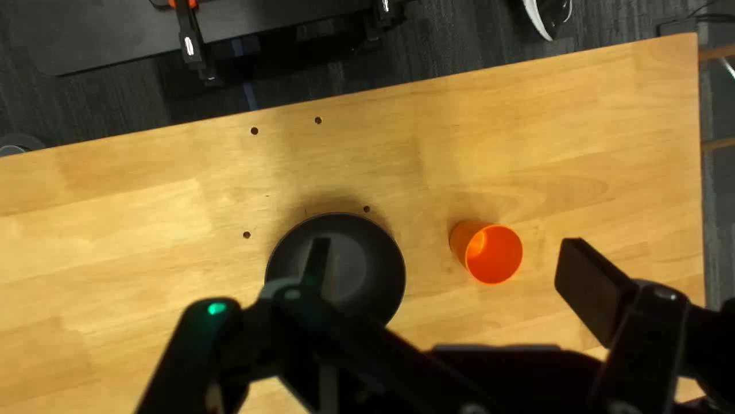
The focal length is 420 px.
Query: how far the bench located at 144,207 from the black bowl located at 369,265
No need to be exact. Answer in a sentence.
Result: The black bowl located at 369,265 lies at a distance from the bench located at 144,207 of about 296 mm.
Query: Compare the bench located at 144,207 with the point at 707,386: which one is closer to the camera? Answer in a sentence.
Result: Measured from the camera, the closer of the bench located at 144,207 and the point at 707,386 is the point at 707,386.
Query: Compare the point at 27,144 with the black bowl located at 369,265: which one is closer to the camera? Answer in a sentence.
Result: Between the black bowl located at 369,265 and the point at 27,144, the nearer to the camera turns out to be the black bowl located at 369,265.
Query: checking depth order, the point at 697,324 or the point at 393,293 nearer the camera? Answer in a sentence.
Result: In the depth comparison of the point at 697,324 and the point at 393,293, the closer one is the point at 697,324.
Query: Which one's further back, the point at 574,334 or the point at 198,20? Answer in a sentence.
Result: Comparing how far the point at 574,334 and the point at 198,20 are from the camera, the farther is the point at 574,334.
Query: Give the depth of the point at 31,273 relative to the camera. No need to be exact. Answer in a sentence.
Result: The point at 31,273 appears at a camera distance of 514 mm.
